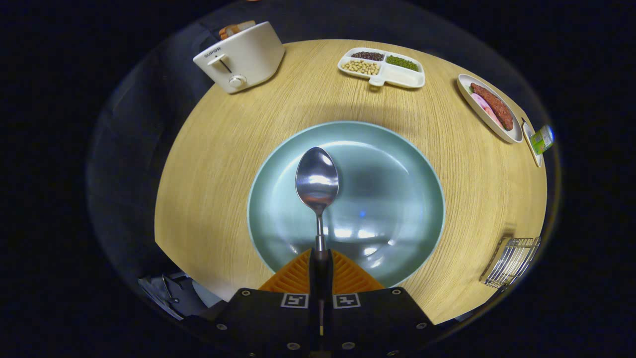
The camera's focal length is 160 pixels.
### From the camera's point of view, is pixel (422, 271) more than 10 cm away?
Yes

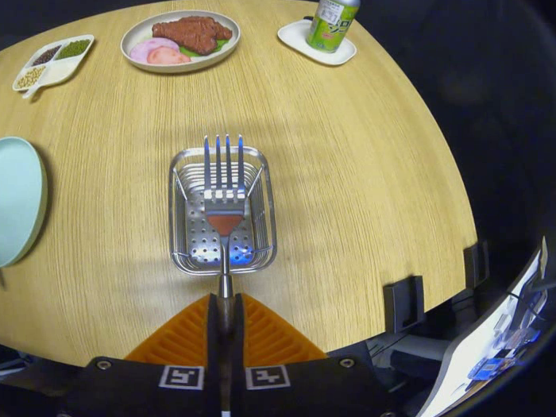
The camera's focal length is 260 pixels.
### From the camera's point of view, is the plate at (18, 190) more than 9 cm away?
Yes

